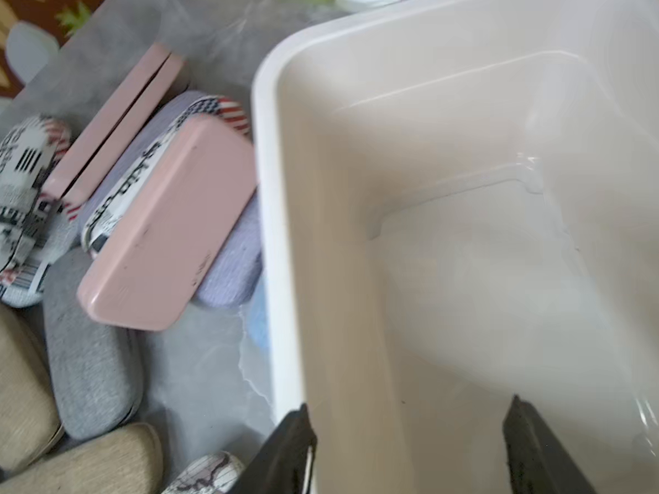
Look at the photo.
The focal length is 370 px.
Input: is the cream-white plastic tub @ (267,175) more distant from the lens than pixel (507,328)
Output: no
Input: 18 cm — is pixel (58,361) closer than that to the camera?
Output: no
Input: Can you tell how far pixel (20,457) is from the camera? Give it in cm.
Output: 35.3 cm
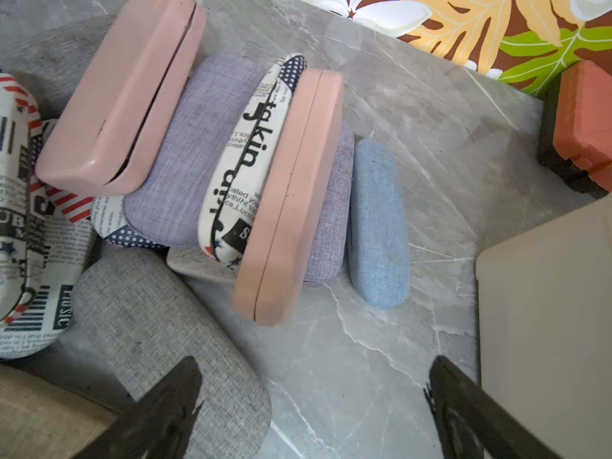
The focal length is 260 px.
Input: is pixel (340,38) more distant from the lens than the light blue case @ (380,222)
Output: yes
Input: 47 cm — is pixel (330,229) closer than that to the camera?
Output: yes
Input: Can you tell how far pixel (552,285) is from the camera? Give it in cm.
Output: 19.5 cm
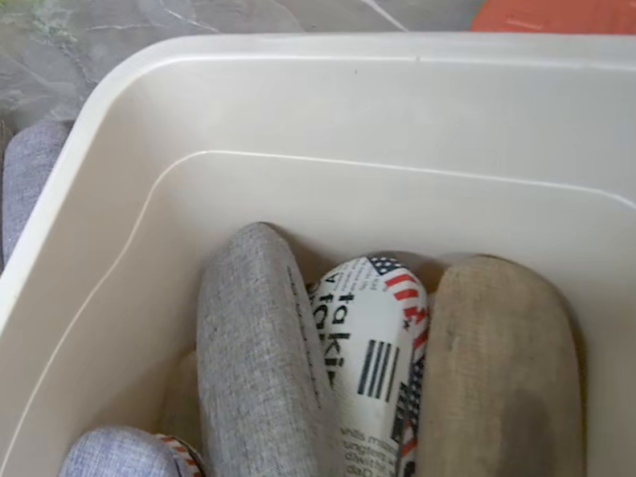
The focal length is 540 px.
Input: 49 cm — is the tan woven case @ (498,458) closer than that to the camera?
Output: yes
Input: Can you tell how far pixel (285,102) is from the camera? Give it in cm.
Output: 23.1 cm
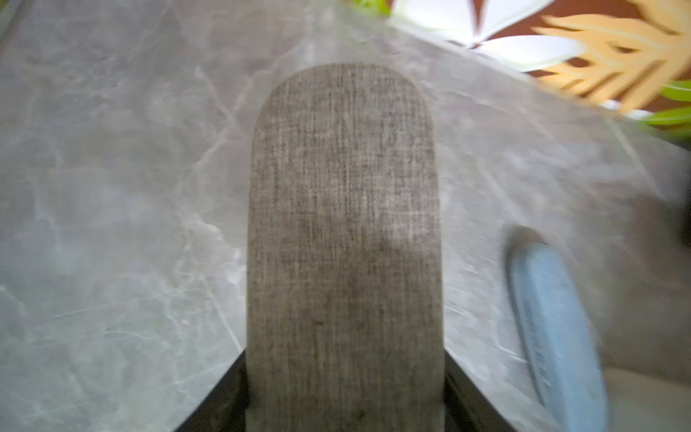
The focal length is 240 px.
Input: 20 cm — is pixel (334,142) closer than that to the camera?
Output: yes
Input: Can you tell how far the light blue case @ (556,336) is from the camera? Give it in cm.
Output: 21.1 cm
